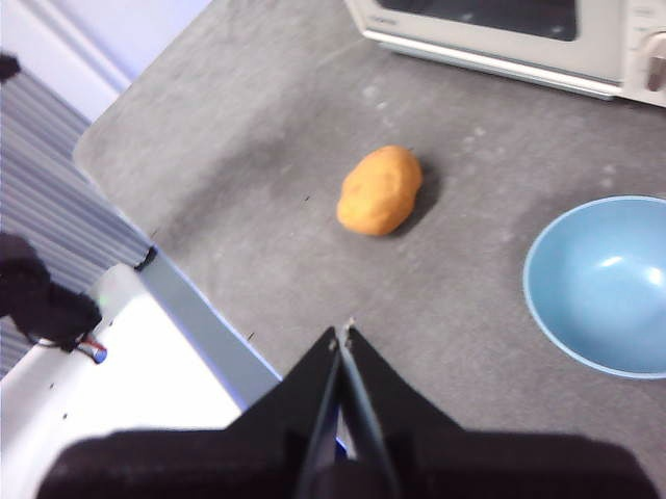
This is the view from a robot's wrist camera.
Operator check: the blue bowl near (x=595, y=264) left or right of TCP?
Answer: With the gripper as reference, the blue bowl sits to the right.
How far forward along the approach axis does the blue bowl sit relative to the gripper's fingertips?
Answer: The fingertips would draw level with the blue bowl after a forward move of 0.208 meters.
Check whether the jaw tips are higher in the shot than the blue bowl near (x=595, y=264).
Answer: No.
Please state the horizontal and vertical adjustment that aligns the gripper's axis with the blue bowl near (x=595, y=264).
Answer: The sideways and vertical offset from the gripper's axis to the blue bowl near (x=595, y=264) is 0.190 meters right and 0.066 meters down.
